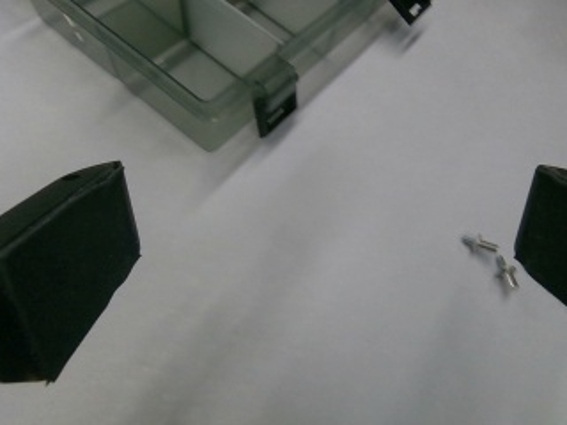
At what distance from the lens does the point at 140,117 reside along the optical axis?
7.76 inches

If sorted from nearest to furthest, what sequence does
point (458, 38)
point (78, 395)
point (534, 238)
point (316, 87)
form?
point (534, 238) → point (78, 395) → point (316, 87) → point (458, 38)

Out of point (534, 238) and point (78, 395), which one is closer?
point (534, 238)

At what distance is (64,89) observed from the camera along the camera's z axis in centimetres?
19.8

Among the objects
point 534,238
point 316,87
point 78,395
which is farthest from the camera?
point 316,87

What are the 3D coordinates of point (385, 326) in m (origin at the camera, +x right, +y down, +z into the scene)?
(0.046, 0.051, 0.170)

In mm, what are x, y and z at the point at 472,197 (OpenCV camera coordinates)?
(102, -8, 203)

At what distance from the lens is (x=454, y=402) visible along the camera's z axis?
160mm

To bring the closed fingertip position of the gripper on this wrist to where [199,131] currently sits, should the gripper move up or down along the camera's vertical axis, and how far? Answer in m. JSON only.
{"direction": "up", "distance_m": 0.032}

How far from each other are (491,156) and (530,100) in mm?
60

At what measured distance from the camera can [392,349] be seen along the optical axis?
0.545 feet

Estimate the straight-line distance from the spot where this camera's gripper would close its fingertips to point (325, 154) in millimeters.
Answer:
98

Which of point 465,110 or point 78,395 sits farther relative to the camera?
point 465,110

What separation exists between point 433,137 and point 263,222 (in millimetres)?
111

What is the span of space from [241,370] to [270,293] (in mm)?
34

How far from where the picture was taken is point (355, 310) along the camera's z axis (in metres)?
0.171

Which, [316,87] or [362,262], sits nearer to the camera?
[362,262]

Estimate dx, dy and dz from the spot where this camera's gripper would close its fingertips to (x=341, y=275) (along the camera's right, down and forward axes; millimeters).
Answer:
(16, 34, 69)

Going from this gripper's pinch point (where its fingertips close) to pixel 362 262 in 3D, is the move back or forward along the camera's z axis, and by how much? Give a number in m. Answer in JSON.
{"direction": "forward", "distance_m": 0.073}

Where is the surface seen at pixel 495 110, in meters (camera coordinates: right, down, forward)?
(0.131, -0.063, 0.230)

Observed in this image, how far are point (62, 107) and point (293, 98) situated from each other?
114mm

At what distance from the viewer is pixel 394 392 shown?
0.522 ft

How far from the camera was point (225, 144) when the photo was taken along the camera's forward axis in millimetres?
197

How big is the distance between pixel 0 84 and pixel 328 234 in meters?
0.176

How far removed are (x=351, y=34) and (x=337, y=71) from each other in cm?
3.4

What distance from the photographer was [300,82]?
0.218 m

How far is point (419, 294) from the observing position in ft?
0.582
